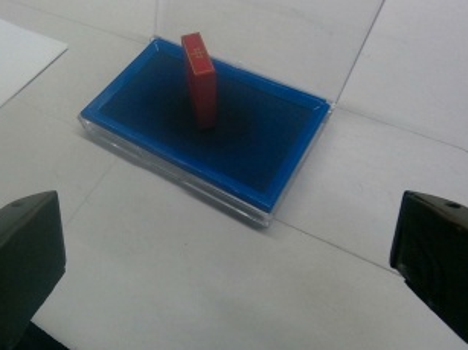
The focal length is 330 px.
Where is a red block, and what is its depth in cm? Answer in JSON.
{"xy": [200, 69], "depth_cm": 16.2}
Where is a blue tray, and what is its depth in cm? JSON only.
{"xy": [243, 155], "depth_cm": 18.6}
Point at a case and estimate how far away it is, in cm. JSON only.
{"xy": [285, 44], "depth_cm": 23.2}
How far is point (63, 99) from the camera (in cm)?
24.1
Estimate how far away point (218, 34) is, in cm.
25.6
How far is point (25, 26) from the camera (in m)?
0.289
